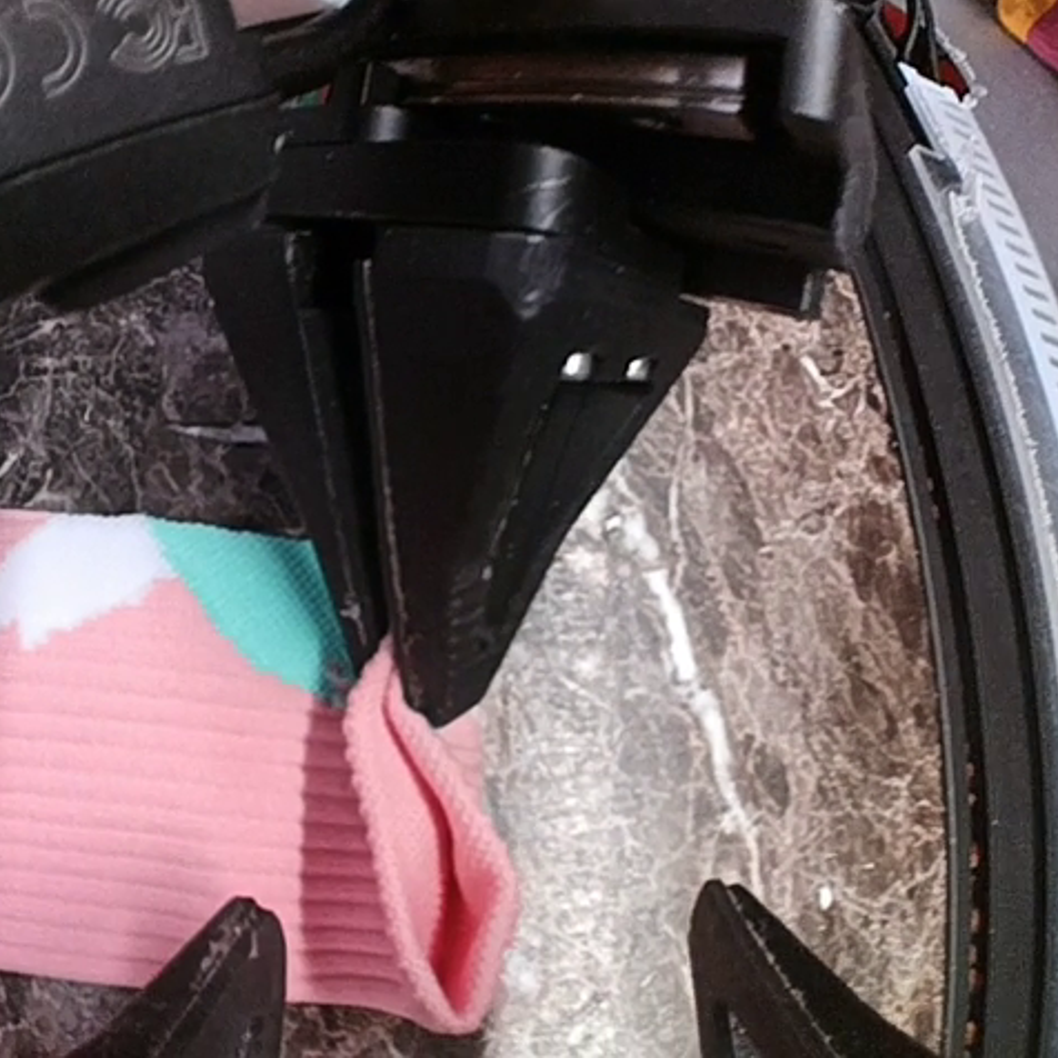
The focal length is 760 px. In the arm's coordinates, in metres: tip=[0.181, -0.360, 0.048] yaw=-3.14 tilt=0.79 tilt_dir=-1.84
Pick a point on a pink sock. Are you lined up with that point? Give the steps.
Pink sock: at (34, 785)
Spot straight below the gripper: (474, 920)
Gap right in the image ≈ -0.070 m
Gap up in the image ≈ 0.017 m
Image right, in the arm's axes = (cos(yaw), sin(yaw)) = (cos(-3.14), sin(-3.14)) = (-1.000, -0.002)
Image up, in the arm's axes = (-sin(yaw), cos(yaw)) = (0.002, -1.000)
Move = gap right × image right + gap up × image up = -0.070 × (-1.000, -0.002) + 0.017 × (0.002, -1.000) = (0.070, -0.017) m
Goal = tip + move = (0.181, -0.360) + (0.070, -0.017) = (0.251, -0.377) m
Distance to move = √(0.070² + (-0.017)²) = 0.072 m
Lined up (within 0.02 m)? 0.072 ≥ 0.02, so no
